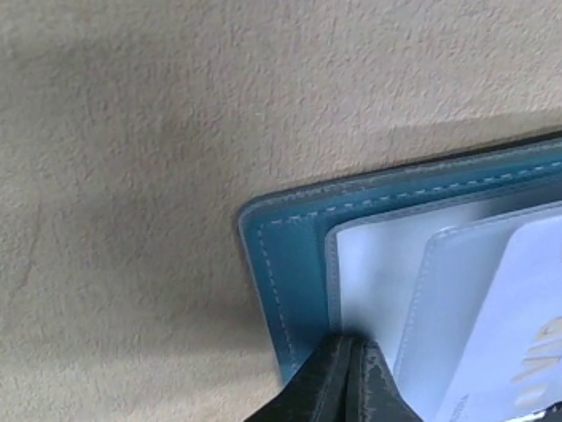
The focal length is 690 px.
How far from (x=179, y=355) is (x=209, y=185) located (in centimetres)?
4.8

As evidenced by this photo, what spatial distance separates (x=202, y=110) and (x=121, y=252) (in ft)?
0.101

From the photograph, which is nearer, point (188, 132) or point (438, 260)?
point (188, 132)

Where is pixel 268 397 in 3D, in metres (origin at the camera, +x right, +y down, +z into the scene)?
(-0.003, 0.044, 0.163)

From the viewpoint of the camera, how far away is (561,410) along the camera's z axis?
214 mm

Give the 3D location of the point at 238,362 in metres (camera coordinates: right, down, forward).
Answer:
(-0.009, 0.032, 0.147)

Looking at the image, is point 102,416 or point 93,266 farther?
point 102,416

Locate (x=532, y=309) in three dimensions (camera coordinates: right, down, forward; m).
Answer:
(0.053, 0.021, 0.137)

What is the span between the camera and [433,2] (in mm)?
90

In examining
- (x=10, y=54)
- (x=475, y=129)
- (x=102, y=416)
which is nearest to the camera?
(x=10, y=54)

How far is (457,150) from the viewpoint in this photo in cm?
11.3

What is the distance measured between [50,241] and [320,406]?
47 mm

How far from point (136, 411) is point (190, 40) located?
0.308 feet

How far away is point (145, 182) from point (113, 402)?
0.065 meters

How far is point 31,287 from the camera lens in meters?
0.115

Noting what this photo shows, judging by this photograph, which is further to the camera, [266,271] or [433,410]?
[433,410]

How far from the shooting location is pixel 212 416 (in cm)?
16.3

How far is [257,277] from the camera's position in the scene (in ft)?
0.401

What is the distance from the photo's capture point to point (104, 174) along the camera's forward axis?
101 mm

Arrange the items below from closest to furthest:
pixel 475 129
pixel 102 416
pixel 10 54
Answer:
pixel 10 54 < pixel 475 129 < pixel 102 416

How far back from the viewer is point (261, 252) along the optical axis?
117 mm

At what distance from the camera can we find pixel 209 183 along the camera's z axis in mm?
107

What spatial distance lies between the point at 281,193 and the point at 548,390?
9.8 centimetres
